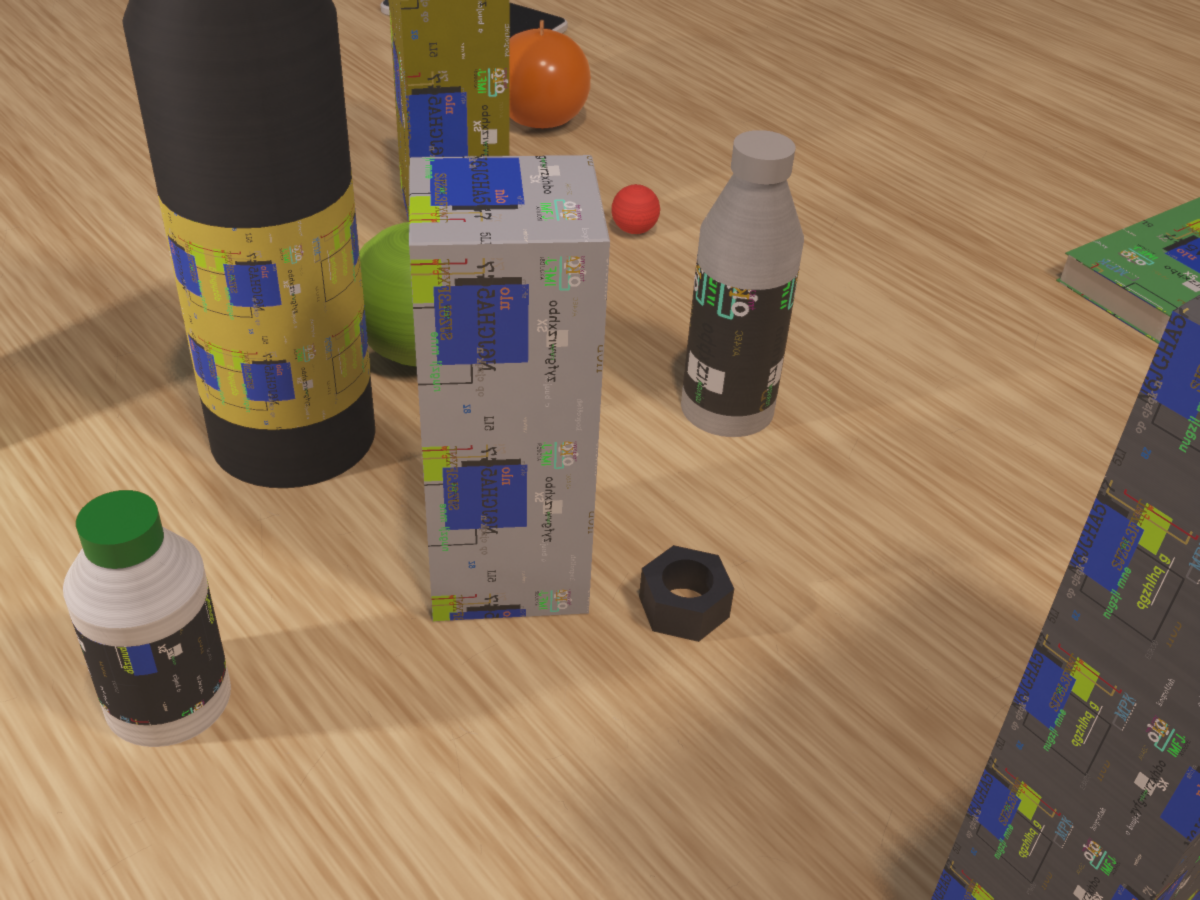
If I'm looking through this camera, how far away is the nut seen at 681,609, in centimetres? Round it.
Looks like 58 centimeters.
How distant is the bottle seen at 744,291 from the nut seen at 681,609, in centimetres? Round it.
About 17 centimeters, straight-line.
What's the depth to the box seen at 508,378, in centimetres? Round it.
Depth: 51 centimeters.
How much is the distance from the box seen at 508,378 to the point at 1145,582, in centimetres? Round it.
About 26 centimeters, straight-line.
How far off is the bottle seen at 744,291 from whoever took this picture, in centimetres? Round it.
The bottle seen at 744,291 sits about 64 centimeters away.
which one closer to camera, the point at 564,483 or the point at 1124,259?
The point at 564,483 is closer.
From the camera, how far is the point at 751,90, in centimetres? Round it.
I'd estimate 104 centimeters.
